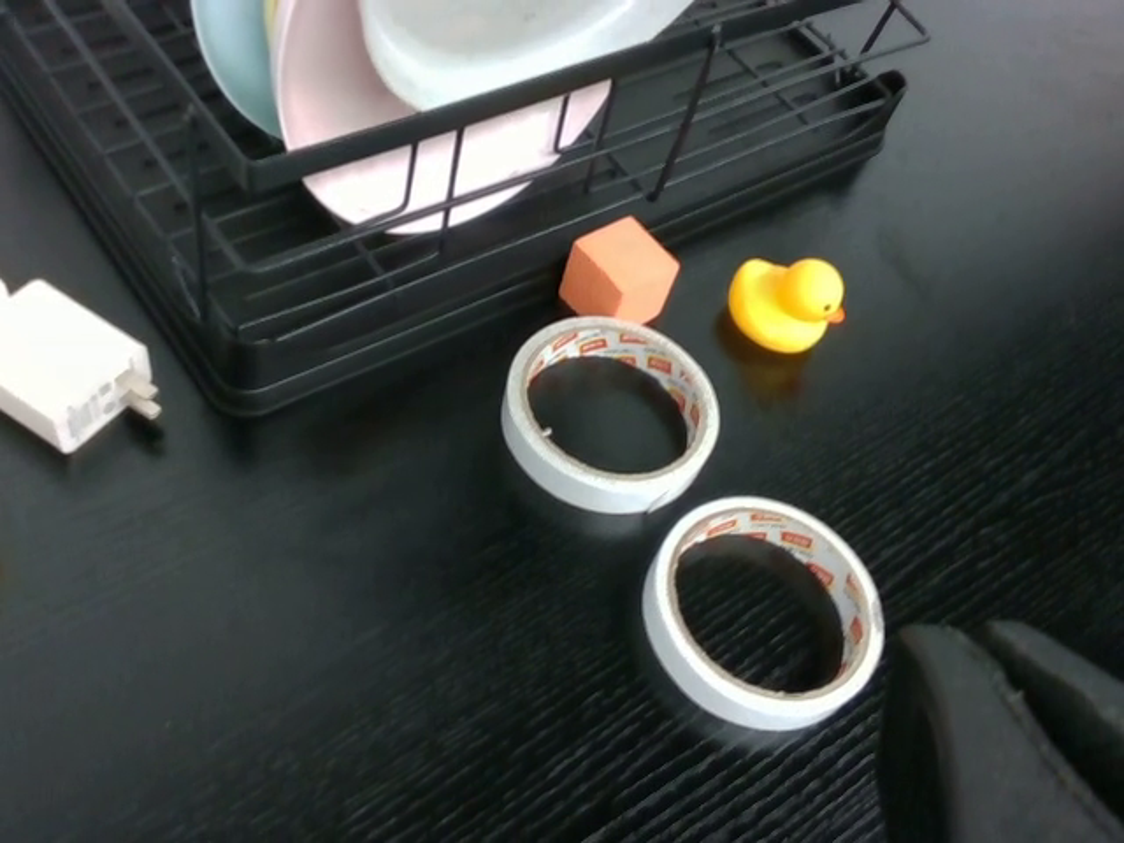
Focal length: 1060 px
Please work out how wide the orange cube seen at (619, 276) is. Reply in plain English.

The orange cube seen at (619, 276) is roughly 2.0 inches across.

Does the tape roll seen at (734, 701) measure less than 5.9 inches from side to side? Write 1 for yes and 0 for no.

1

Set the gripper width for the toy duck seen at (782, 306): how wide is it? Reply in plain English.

The real width of the toy duck seen at (782, 306) is roughly 2.1 inches.

